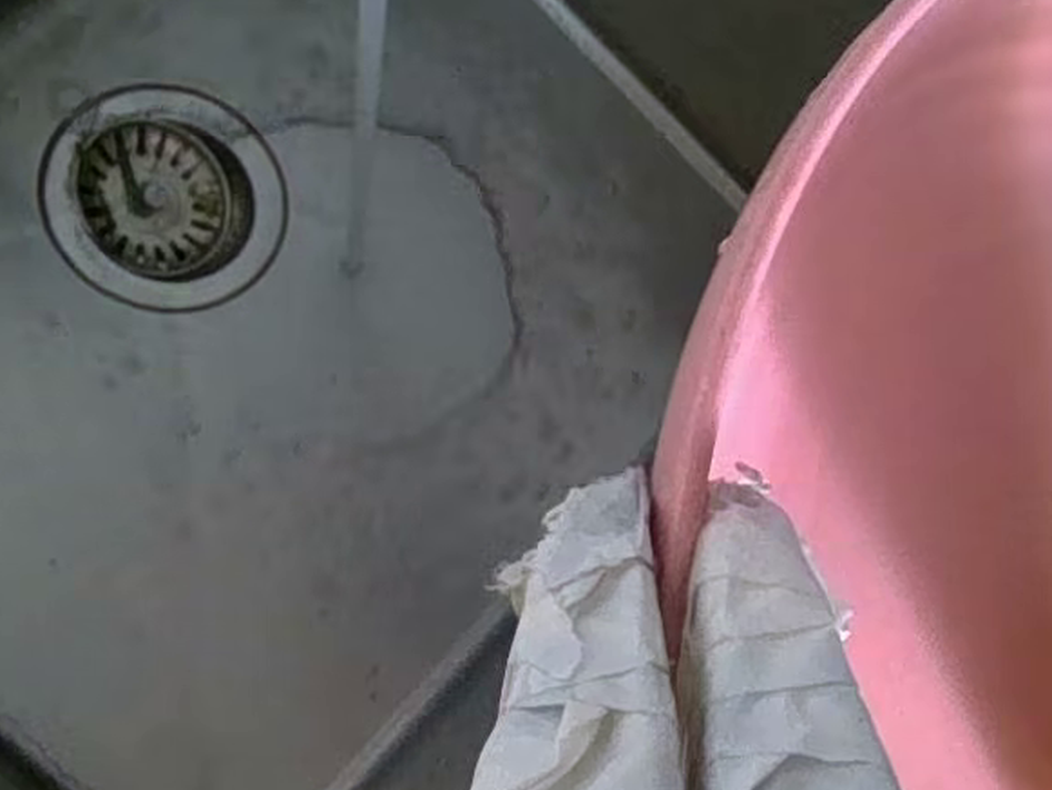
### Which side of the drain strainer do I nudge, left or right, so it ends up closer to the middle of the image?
left

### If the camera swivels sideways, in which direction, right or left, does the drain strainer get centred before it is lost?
left

